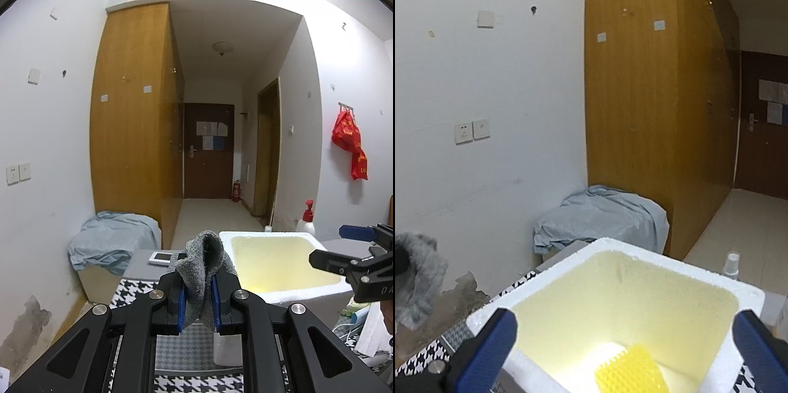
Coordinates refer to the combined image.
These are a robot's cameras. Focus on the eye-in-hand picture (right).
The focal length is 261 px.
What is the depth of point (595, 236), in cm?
115.4
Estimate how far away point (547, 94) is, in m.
1.173
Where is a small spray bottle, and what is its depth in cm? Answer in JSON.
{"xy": [732, 265], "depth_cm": 31.3}
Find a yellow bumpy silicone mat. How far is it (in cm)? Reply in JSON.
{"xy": [637, 388], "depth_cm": 23.8}
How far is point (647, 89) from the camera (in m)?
1.207
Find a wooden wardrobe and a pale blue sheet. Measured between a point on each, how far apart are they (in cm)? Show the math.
Wooden wardrobe: pixel (637, 96), depth ≈ 125.5 cm
Pale blue sheet: pixel (603, 219), depth ≈ 130.3 cm
Difference across the image ≈ 69.0 cm
Depth difference = 130.3 - 125.5 = 4.8 cm
Distance = √(difference across the image² + depth difference²) = √(69.0² + 4.8²) = 69.2 cm
